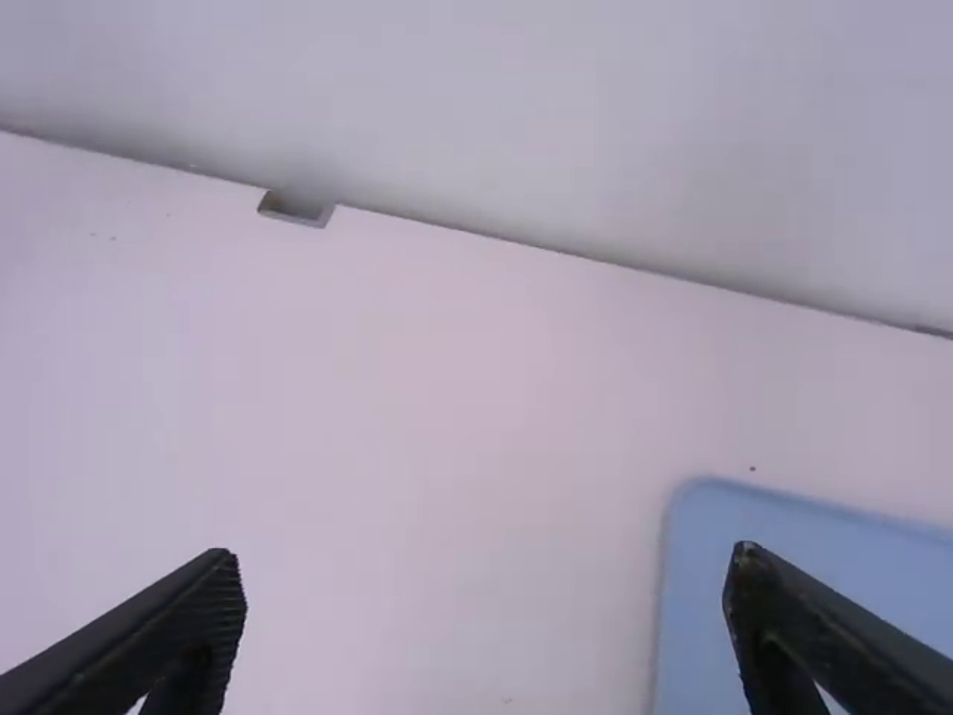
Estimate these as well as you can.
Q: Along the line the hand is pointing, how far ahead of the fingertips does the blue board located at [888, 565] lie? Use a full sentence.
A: The fingertips would draw even with the blue board located at [888, 565] after a forward move of 22.8 centimetres.
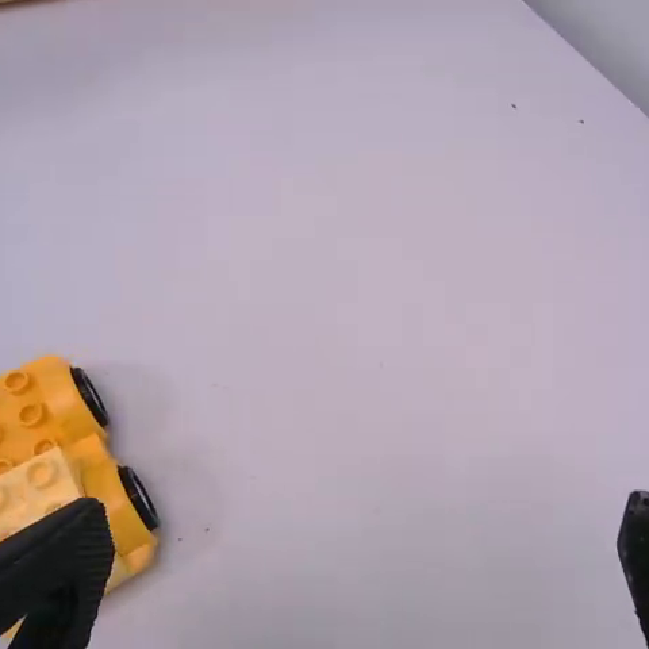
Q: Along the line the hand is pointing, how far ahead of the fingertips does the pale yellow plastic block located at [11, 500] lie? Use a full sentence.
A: The fingertips would draw even with the pale yellow plastic block located at [11, 500] after a forward move of 5.9 centimetres.
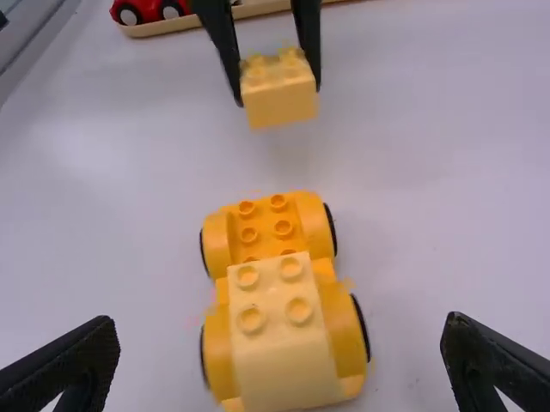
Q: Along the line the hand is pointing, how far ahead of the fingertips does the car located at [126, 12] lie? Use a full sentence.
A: The fingertips would draw even with the car located at [126, 12] after a forward move of 33.0 centimetres.
